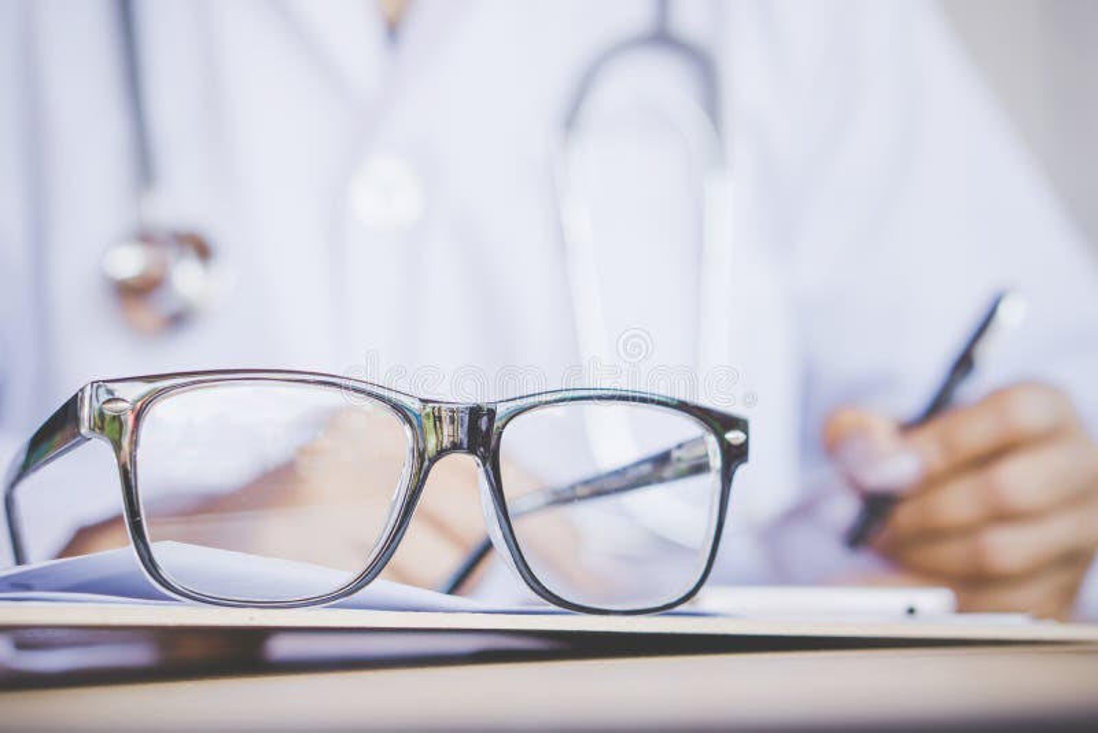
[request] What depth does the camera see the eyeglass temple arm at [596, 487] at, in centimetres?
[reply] 30.8 centimetres.
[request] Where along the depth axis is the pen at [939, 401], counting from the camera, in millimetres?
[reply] 376 millimetres.
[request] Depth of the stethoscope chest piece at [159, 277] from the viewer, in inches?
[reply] 16.6 inches.
